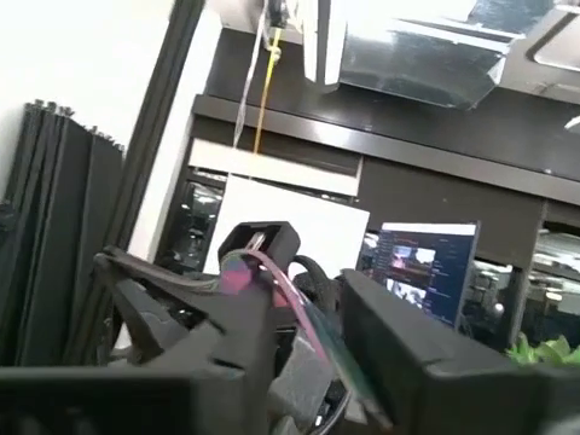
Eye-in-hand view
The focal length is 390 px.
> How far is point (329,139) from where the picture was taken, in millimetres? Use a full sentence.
The distance from the camera to point (329,139) is 3568 millimetres.
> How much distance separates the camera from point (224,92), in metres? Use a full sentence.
In camera coordinates, point (224,92) has a depth of 3.632 metres.
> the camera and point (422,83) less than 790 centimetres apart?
Yes.
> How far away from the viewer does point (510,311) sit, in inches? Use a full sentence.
In camera coordinates, point (510,311) has a depth of 137.9 inches.
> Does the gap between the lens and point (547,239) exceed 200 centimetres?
Yes.
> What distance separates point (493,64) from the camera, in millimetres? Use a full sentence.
Point (493,64) is at a depth of 2754 millimetres.
